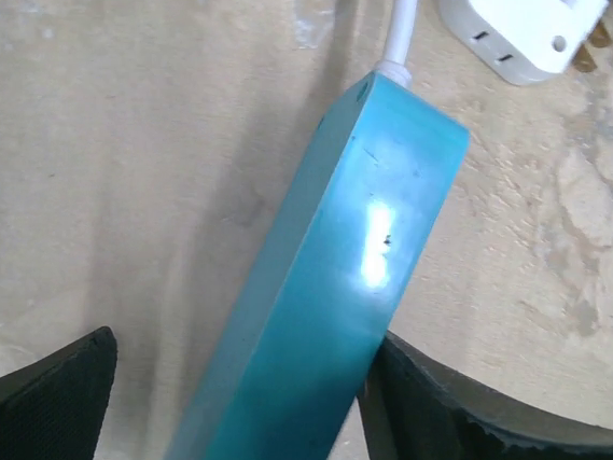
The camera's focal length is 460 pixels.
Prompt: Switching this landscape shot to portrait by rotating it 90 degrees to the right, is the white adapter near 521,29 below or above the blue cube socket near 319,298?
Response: below

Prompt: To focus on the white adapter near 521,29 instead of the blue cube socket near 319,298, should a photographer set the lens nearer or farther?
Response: farther

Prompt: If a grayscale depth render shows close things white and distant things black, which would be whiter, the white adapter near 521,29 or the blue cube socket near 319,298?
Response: the blue cube socket

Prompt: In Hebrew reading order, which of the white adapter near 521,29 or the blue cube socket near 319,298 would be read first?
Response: the white adapter

